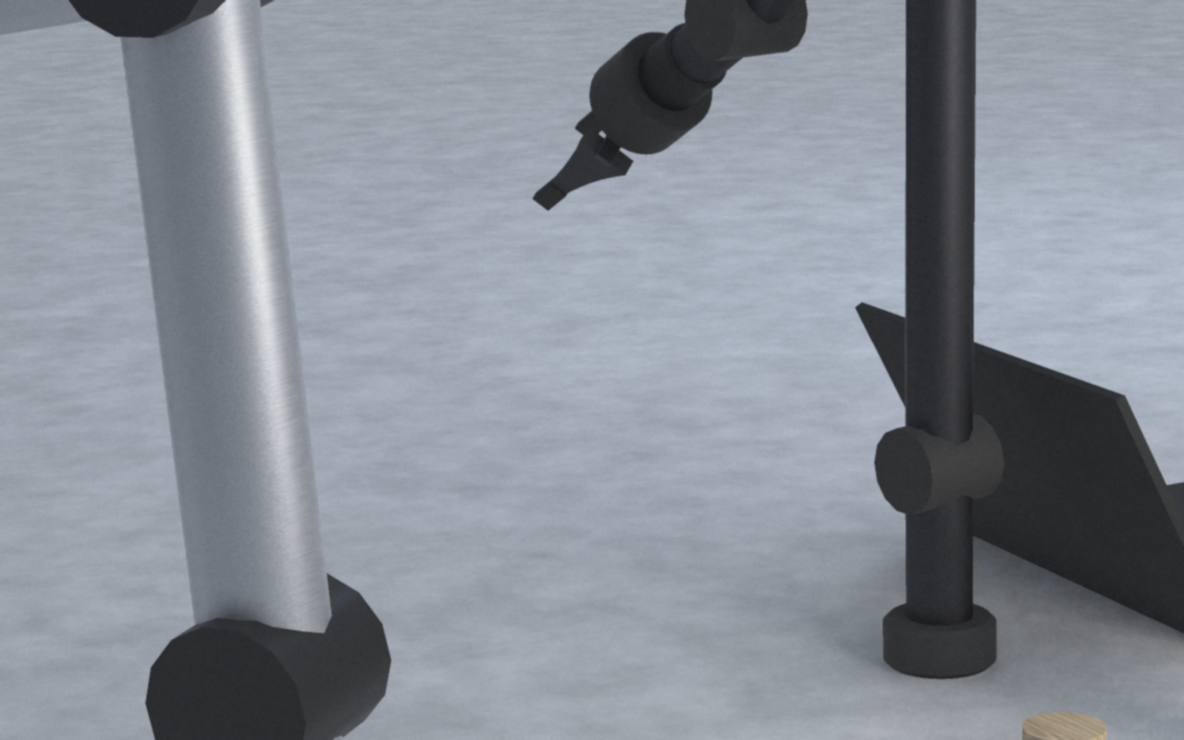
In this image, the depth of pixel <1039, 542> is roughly 2.3 m.
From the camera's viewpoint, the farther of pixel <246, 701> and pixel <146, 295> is pixel <146, 295>.
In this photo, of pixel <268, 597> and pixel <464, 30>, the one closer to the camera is pixel <268, 597>.
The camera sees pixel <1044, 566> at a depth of 2.3 m.
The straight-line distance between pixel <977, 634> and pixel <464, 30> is 3.9 m.
